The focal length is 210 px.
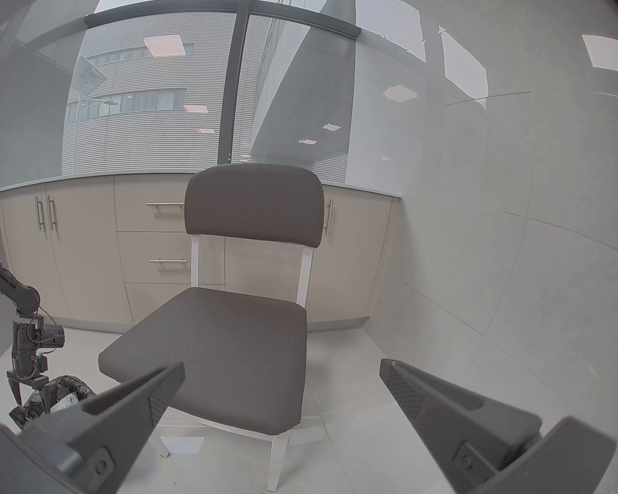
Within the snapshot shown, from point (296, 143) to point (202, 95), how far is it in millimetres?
640

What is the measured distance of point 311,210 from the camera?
0.525 m

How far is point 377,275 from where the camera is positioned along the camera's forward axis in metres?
1.060

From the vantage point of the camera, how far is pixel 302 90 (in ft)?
3.811

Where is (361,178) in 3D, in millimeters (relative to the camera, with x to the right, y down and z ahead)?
(335, -430, 1281)

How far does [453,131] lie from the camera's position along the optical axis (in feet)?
2.206

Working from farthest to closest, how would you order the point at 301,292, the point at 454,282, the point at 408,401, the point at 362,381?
the point at 362,381 > the point at 454,282 > the point at 301,292 > the point at 408,401

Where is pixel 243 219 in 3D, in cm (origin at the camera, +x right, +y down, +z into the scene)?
(-17.1, -7.5, 53.1)

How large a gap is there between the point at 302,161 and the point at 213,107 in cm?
63.9

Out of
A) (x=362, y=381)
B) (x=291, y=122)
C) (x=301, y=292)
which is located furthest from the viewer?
(x=291, y=122)

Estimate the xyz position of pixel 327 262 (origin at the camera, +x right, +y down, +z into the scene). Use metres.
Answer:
(0.084, 0.071, 0.939)

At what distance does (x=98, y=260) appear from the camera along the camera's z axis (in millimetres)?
588

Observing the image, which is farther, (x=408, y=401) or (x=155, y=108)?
(x=155, y=108)

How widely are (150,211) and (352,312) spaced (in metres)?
1.060

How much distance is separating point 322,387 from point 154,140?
155.2cm

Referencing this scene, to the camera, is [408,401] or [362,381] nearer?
[408,401]

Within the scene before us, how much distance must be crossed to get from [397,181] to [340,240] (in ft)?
1.388

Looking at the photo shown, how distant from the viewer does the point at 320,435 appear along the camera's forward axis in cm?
53.8

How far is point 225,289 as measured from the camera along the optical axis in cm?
81.7

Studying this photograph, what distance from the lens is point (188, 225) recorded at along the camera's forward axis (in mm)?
529

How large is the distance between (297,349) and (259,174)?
42.6 cm

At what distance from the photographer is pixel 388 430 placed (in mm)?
574

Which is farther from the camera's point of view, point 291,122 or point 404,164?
point 291,122
